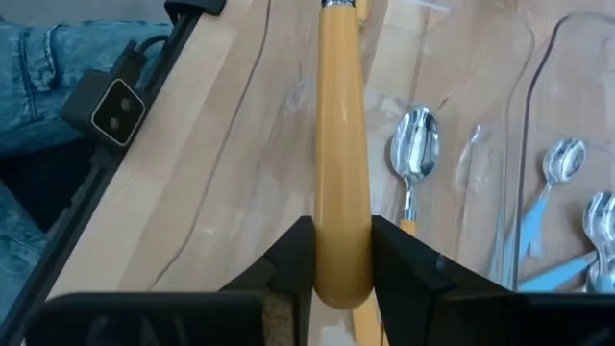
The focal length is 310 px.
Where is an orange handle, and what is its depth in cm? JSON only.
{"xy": [342, 211], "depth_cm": 9.6}
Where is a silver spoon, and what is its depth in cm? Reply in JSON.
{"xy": [415, 142], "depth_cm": 25.7}
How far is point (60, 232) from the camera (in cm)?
24.2
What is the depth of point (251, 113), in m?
0.282
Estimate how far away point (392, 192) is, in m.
0.261
